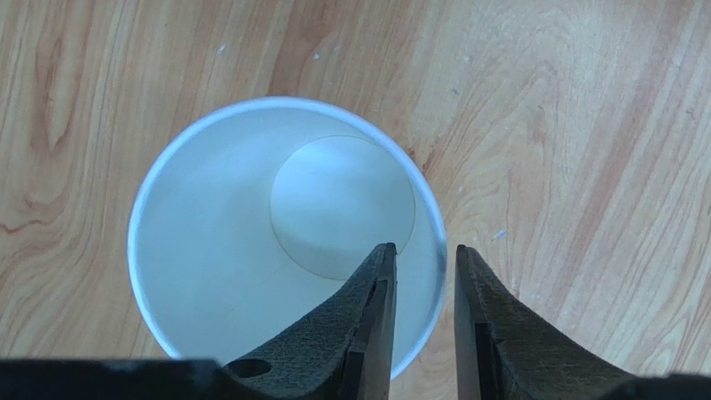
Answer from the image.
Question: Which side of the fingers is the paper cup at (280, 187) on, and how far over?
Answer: It comes to 60 millimeters left.

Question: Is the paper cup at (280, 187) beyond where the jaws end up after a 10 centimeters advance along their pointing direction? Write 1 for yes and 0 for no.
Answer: 0

